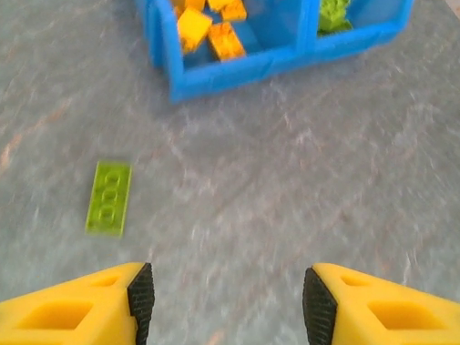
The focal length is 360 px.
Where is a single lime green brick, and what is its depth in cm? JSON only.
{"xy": [108, 197], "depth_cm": 32.6}
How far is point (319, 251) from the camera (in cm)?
36.9
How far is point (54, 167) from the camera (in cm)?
34.4
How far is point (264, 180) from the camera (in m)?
0.39
